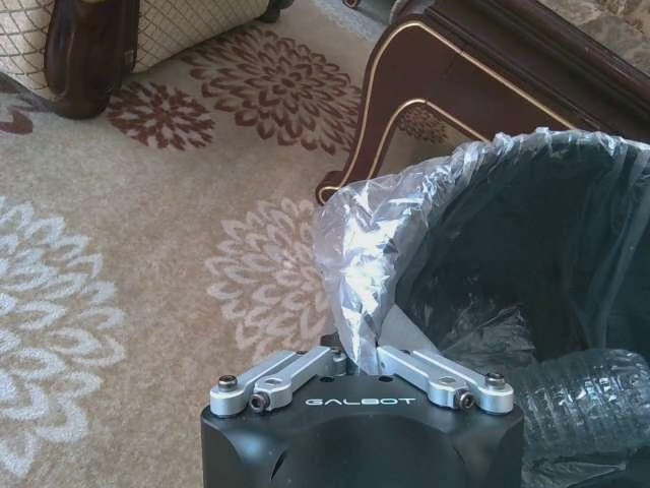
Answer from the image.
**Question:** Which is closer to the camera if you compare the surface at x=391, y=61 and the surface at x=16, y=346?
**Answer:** surface at x=16, y=346

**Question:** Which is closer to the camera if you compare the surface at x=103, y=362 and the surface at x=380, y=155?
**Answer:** surface at x=103, y=362

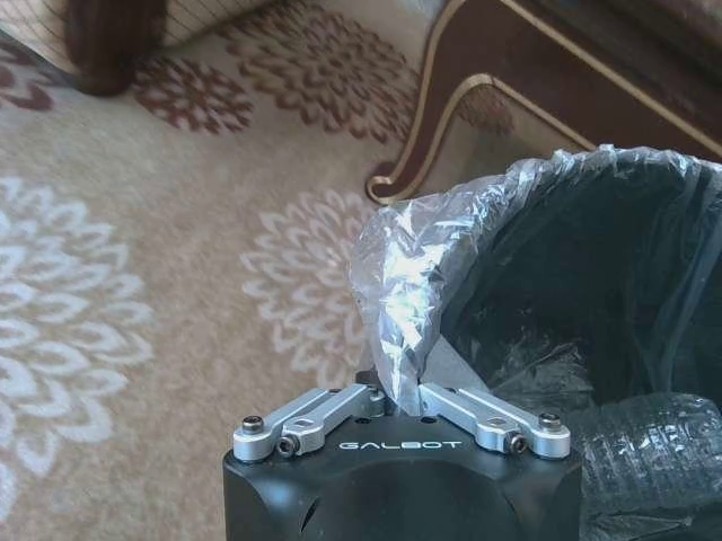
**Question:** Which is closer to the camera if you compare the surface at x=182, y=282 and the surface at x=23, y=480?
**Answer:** surface at x=23, y=480

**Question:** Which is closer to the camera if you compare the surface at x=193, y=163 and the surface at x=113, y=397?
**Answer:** surface at x=113, y=397

